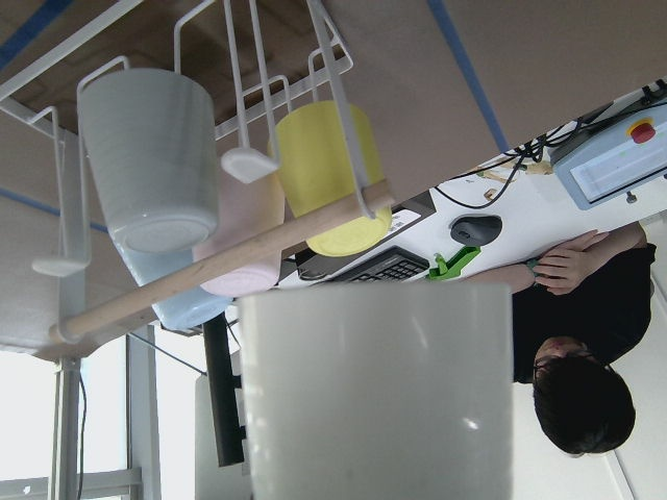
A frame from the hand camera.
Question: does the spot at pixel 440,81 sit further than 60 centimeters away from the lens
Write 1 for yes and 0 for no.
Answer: 0

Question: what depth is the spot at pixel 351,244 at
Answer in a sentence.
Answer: The depth is 31.3 centimeters.

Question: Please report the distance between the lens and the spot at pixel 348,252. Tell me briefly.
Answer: 32.2 centimeters from the camera.

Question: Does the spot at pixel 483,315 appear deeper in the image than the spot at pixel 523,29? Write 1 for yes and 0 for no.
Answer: 0

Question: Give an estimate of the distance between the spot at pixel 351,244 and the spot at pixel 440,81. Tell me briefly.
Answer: Roughly 20.1 centimeters in a straight line.

